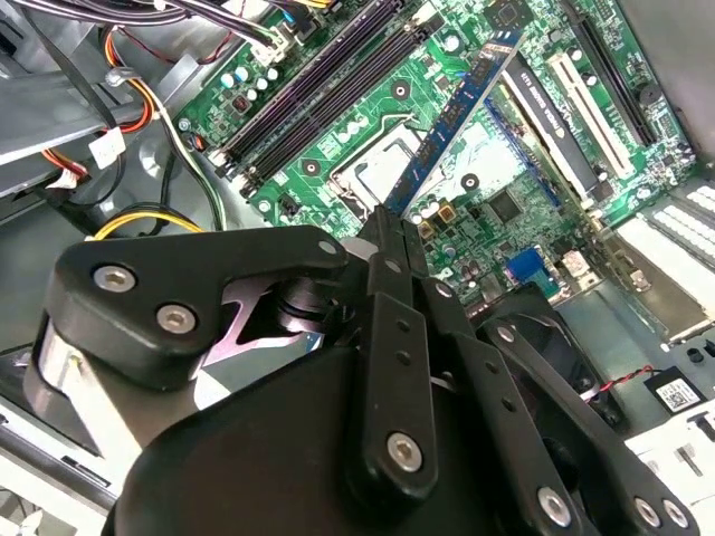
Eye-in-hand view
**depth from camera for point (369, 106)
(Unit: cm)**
Close to 27.6 cm.

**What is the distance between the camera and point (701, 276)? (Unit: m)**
The depth is 0.232 m.

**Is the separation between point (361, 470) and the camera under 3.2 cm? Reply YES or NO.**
NO

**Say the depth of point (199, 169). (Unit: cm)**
Depth: 29.4 cm.

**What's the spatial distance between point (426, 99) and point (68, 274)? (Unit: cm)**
About 24.4 cm, straight-line.

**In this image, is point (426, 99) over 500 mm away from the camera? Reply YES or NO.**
NO

